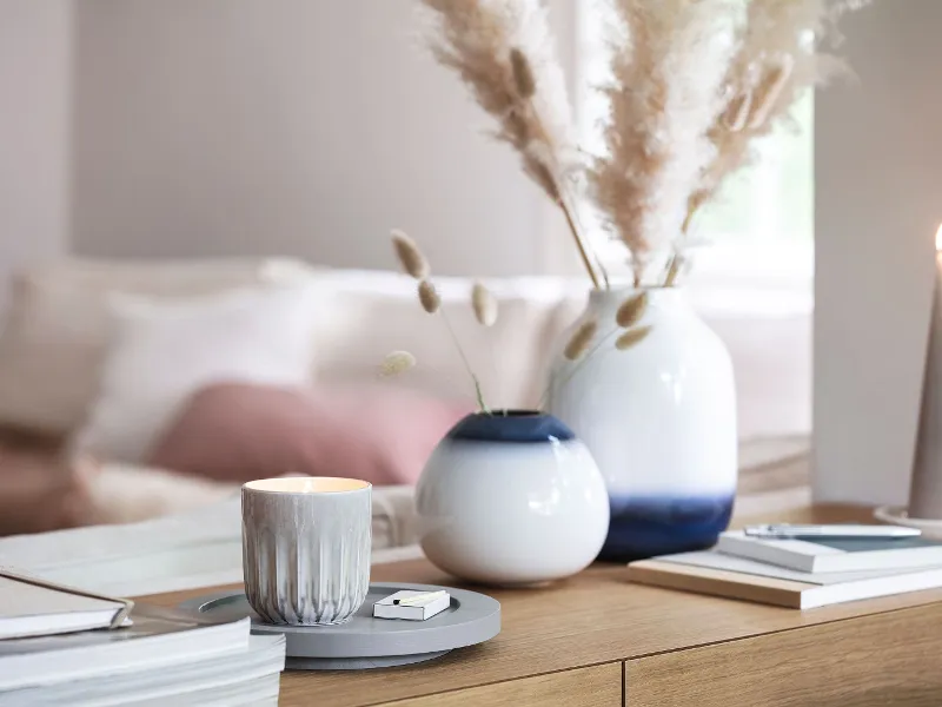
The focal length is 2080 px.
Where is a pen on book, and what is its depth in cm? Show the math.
Position in the image: (830, 530)
Opposite edges: (743, 530), (920, 533)
Size in the image = sqrt((920 - 743)**2 + (533 - 530)**2) = 177 px
True size ~ 14.0 cm
Distance from the camera = focal length * true size / size in the image = 2080 * 14.0 / 177 = 164.5 cm
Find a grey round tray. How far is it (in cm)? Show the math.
Position in the image: (369, 629)
Opposite edges: (183, 608), (498, 629)
Size in the image = sqrt((498 - 183)**2 + (629 - 608)**2) = 316 px
True size ~ 20.7 cm
Distance from the camera = focal length * true size / size in the image = 2080 * 20.7 / 316 = 136.3 cm
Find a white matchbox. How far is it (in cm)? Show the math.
Position in the image: (410, 609)
Opposite edges: (373, 608), (450, 603)
Size in the image = sqrt((450 - 373)**2 + (608 - 603)**2) = 77 px
True size ~ 5.2 cm
Distance from the camera = focal length * true size / size in the image = 2080 * 5.2 / 77 = 140.5 cm
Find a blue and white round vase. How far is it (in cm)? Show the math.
Position in the image: (655, 423)
Opposite edges: (629, 289), (678, 550)
Size in the image = sqrt((678 - 629)**2 + (550 - 289)**2) = 266 px
True size ~ 22.2 cm
Distance from the camera = focal length * true size / size in the image = 2080 * 22.2 / 266 = 173.6 cm
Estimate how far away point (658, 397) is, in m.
1.733
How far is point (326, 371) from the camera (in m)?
3.326
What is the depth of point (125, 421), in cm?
334.0
